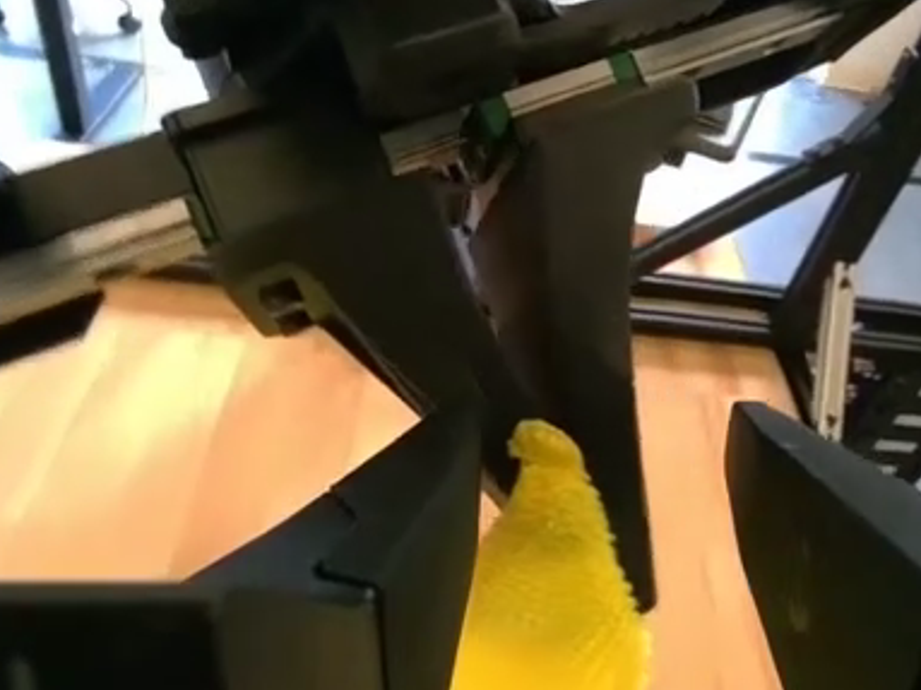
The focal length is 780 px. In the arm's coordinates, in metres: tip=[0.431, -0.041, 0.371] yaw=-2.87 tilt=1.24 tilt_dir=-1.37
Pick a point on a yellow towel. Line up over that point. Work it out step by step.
Yellow towel: at (554, 633)
Where the gripper would land: (604, 465)
Error right in the picture: about -0.004 m
Error up in the picture: about -0.018 m
Picture right, in the arm's axes = (cos(yaw), sin(yaw)) = (cos(-2.87), sin(-2.87)) = (-0.963, -0.268)
Picture up, in the arm's axes = (-sin(yaw), cos(yaw)) = (0.268, -0.963)
Move = error right * picture right + error up * picture up = -0.004 * (-0.963, -0.268) + (-0.018) * (0.268, -0.963) = (-0.001, 0.018) m
Goal = tip + move = (0.431, -0.041) + (-0.001, 0.018) = (0.430, -0.023) m
Length of the move = sqrt((-0.001)^2 + 0.018^2) = 0.018 m
Lined up before moving (within 0.02 m)? 0.018 < 0.02, so yes
